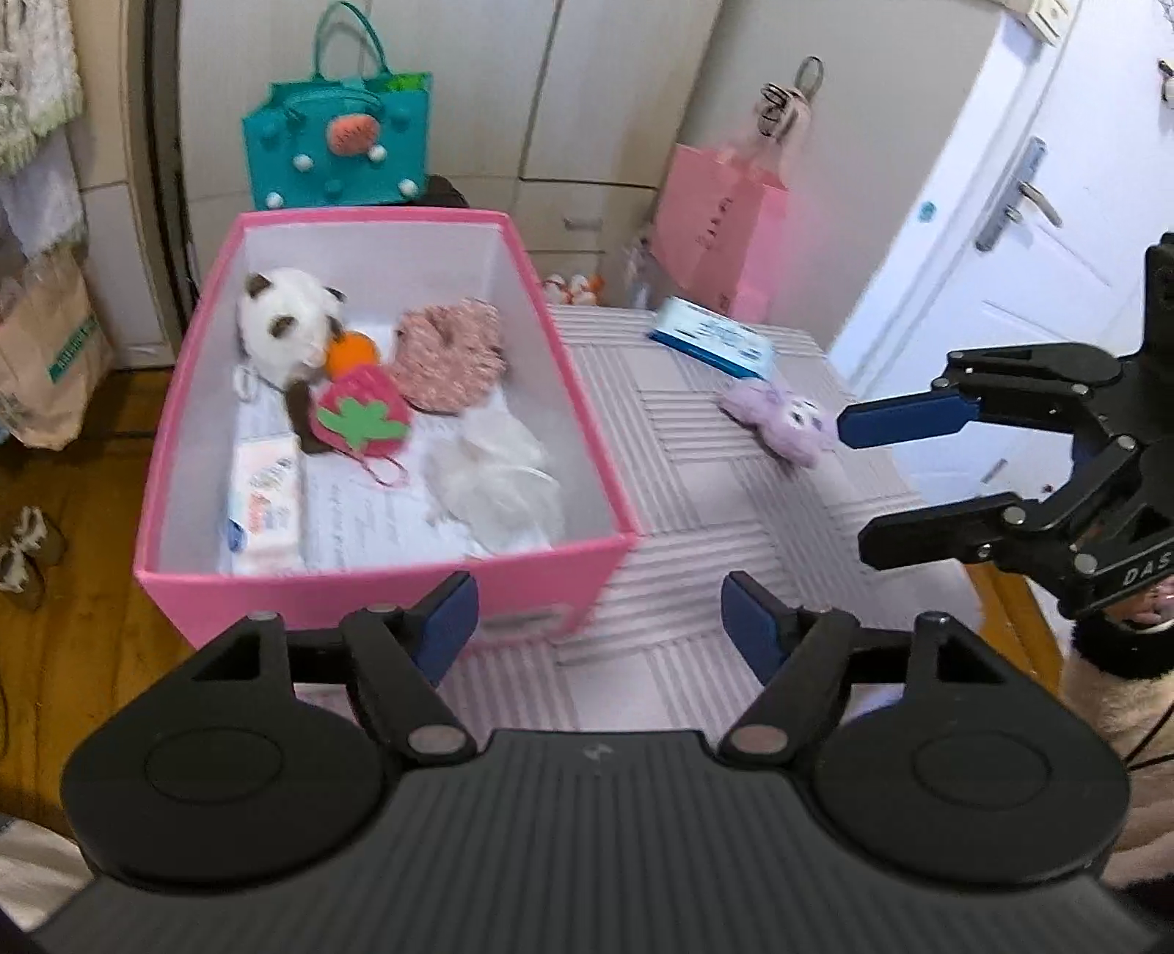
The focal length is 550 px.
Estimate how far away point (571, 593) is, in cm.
24.3
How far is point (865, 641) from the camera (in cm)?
8.8
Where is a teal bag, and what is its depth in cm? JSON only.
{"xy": [338, 144], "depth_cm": 66.4}
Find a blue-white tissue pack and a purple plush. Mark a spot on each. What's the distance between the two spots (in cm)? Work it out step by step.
Blue-white tissue pack: at (712, 342), depth: about 51.2 cm
Purple plush: at (782, 426), depth: about 43.5 cm
Gap in the image plane: about 9.4 cm
Depth gap = 51.2 - 43.5 = 7.7 cm
Total distance = sqrt(gap in the image plane^2 + depth gap^2) = sqrt(9.4^2 + 7.7^2) = 12.2 cm
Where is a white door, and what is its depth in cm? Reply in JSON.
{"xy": [1013, 243], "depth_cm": 67.3}
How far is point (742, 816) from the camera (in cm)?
4.5
